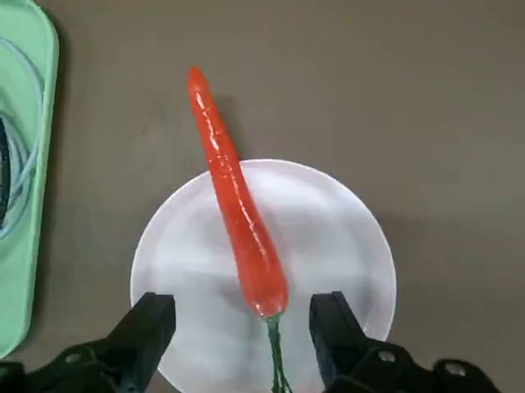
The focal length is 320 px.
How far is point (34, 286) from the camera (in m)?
0.236
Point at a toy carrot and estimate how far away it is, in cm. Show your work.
Pixel: (261, 276)
Edges: (197, 67), (279, 335)
Size in the image = √((279 − 197)² + (335 − 67)²) = 280 px
True size ≈ 19.0 cm
Depth = focal length × true size ÷ size in the image = 320 × 19.0 ÷ 280 = 21.7 cm
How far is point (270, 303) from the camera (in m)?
0.210
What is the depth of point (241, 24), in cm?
23.0
